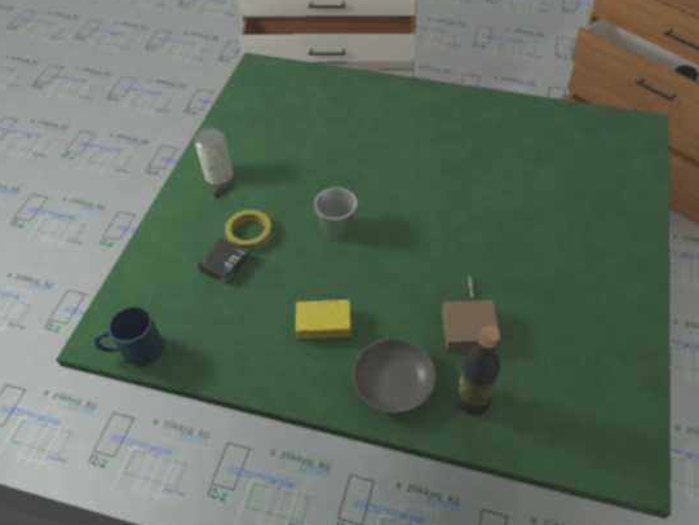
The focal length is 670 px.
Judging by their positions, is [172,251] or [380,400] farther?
[172,251]

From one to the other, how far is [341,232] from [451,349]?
0.350 meters

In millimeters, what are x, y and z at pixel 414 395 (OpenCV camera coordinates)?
(118, 242, 1227)

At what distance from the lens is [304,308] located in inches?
51.77

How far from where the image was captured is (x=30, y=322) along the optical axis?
235.7cm

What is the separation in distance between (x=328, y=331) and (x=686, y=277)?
64.71 inches

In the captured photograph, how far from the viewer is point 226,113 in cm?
173.6

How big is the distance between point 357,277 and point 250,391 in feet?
1.069

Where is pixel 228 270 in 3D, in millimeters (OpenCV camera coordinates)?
(-251, 17, 1391)

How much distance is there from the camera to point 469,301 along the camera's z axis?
1.309 meters

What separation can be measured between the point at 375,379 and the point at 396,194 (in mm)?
475

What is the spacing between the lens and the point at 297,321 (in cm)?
129.7

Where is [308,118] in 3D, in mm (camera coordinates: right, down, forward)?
(-105, -366, 1712)

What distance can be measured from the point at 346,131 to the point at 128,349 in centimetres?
76.7

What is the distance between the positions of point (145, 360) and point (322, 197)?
0.489 metres

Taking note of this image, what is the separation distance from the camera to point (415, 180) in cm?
156.6

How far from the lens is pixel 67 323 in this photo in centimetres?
234.8

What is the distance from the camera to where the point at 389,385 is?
124.3 centimetres

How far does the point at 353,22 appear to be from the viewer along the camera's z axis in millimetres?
2688
